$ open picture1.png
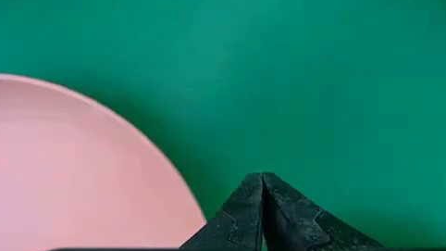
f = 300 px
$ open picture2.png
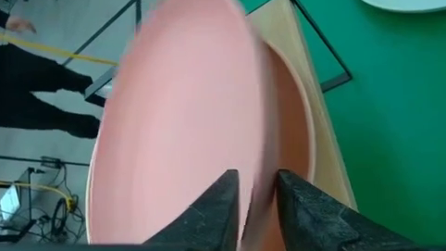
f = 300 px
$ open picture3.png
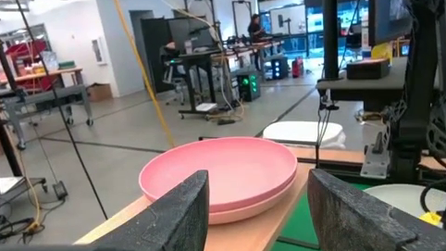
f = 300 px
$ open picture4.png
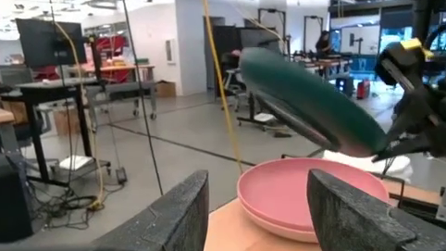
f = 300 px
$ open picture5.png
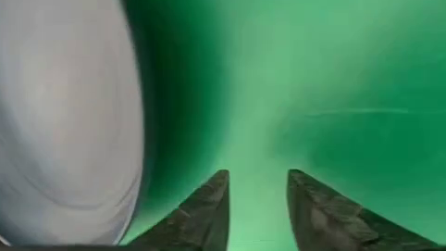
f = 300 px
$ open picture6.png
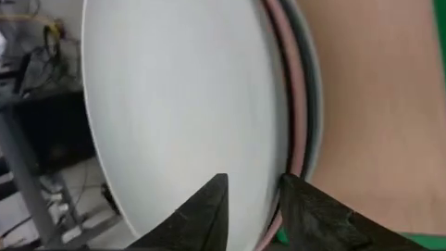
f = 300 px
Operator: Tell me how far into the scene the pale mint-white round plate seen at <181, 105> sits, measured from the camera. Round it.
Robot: 20 cm
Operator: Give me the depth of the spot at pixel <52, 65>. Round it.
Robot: 232 cm
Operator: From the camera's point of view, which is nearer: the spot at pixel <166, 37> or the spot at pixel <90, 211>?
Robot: the spot at pixel <166, 37>
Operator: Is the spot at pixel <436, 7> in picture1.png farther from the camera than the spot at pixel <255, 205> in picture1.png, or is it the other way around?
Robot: the spot at pixel <436, 7> in picture1.png
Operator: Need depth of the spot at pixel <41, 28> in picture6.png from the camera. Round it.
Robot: 224 cm
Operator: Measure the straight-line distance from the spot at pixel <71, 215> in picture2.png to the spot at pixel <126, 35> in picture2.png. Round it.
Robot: 135 cm
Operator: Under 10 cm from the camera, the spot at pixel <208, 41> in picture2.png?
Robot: no
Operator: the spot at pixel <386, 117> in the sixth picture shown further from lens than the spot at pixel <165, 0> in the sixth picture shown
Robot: no
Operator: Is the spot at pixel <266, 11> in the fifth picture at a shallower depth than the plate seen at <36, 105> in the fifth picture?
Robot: yes
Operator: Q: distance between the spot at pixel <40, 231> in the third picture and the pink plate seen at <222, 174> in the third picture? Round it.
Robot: 223 cm
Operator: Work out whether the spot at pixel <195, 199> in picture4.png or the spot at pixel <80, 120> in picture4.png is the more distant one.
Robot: the spot at pixel <80, 120> in picture4.png
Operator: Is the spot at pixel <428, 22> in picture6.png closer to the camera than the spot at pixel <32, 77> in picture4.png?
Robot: yes
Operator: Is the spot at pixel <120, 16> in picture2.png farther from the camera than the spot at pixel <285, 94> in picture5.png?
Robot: yes
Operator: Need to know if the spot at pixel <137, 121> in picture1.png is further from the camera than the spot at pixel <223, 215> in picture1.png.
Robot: yes
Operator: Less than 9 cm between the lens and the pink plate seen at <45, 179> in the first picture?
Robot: no
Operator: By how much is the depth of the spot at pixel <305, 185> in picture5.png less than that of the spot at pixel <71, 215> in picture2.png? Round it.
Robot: 207 cm
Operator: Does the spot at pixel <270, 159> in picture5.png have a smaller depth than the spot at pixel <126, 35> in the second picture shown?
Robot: yes
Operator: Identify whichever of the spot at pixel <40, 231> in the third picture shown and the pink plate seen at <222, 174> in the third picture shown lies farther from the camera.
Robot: the spot at pixel <40, 231> in the third picture shown
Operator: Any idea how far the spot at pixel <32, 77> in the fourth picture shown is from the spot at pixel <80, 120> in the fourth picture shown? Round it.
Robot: 59 cm
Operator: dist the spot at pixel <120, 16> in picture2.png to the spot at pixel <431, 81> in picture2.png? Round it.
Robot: 242 cm
